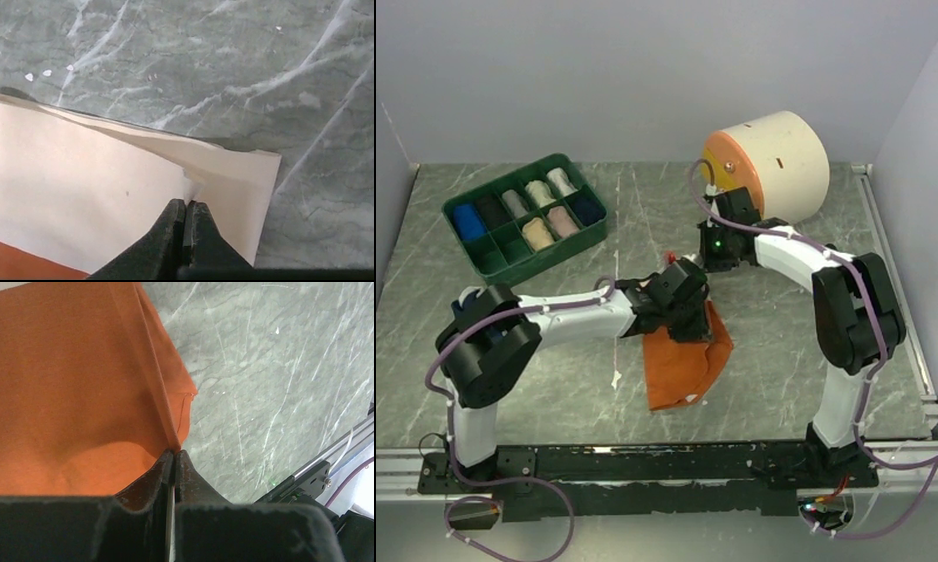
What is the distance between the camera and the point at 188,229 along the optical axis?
0.385 feet

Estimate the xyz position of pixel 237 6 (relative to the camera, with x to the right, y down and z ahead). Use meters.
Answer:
(0.020, -0.052, 0.167)

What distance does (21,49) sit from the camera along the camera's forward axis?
8.14 inches

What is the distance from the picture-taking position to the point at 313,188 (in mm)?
174

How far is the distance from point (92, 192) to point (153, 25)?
0.087 meters

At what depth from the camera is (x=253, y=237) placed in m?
0.188

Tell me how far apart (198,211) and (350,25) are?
3.47 inches

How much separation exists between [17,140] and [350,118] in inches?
6.28

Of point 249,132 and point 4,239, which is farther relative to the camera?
point 4,239

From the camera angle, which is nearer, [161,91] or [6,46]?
[161,91]

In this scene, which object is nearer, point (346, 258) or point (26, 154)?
point (346, 258)

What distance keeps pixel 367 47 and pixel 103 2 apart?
0.361ft

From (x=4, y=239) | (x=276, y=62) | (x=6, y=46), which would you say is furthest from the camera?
(x=4, y=239)

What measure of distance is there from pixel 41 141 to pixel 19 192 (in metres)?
0.034

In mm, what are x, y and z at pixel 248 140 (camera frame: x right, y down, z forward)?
(26, 0, 179)

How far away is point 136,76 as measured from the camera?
0.621ft

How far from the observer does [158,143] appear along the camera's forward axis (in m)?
0.193

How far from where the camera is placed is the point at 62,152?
21.1cm

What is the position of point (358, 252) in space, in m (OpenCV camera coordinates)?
(0.072, 0.048, 0.174)

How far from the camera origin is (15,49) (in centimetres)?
20.8

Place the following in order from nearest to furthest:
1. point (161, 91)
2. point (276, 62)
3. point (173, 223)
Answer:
point (173, 223), point (276, 62), point (161, 91)

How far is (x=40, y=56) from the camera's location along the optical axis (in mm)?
204

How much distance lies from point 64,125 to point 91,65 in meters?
0.033
